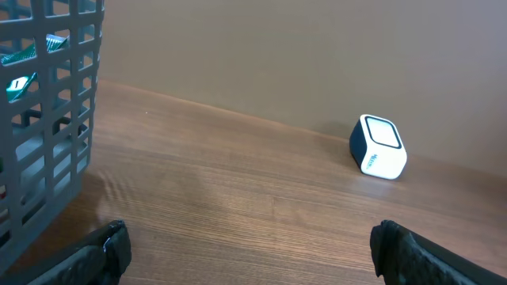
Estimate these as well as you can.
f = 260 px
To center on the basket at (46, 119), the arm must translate left.
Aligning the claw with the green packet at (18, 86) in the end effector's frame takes 5.7 inches left and 1.4 inches up.
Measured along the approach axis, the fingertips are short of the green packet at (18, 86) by 3.3 inches.
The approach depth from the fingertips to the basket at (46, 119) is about 4.1 inches.
